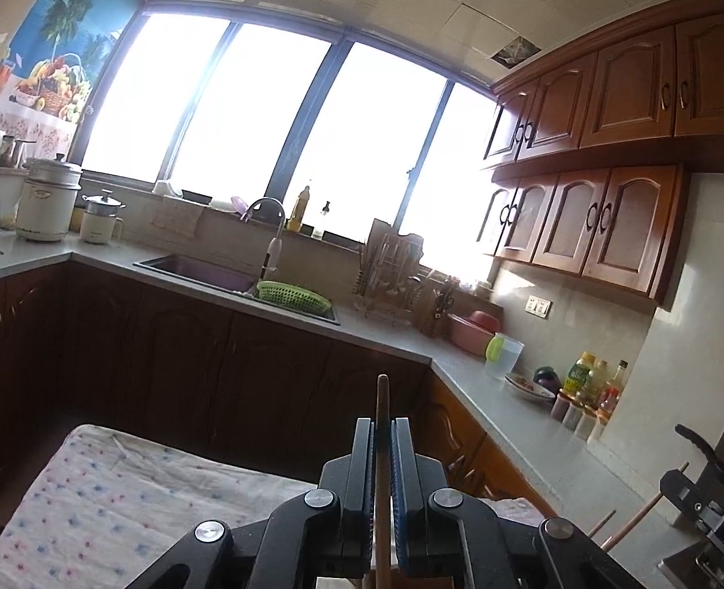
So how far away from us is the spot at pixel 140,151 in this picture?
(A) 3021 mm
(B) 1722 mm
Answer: B
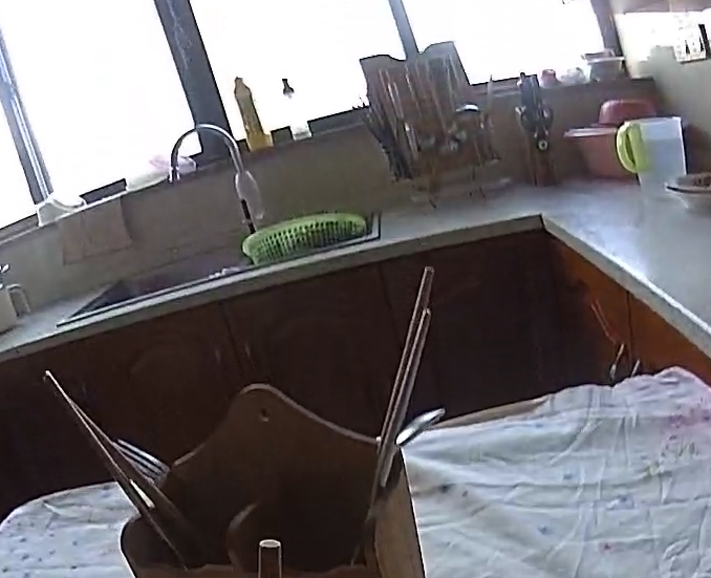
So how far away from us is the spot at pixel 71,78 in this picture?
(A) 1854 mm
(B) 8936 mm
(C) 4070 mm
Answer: A
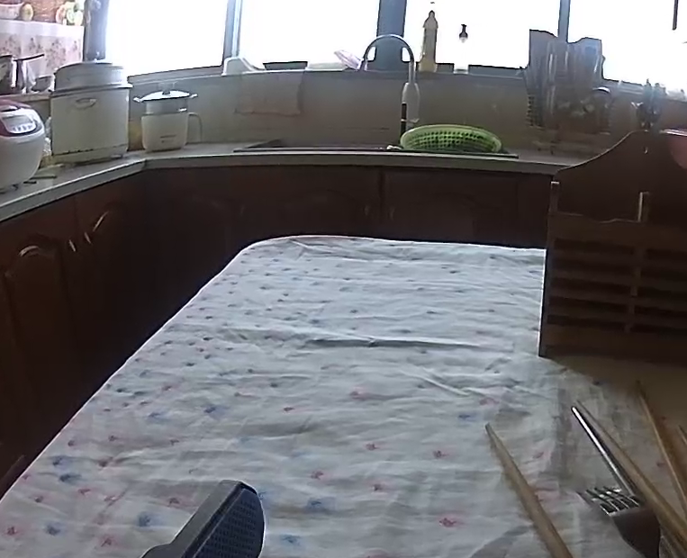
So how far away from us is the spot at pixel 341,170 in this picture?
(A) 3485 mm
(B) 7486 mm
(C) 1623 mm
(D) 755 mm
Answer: C
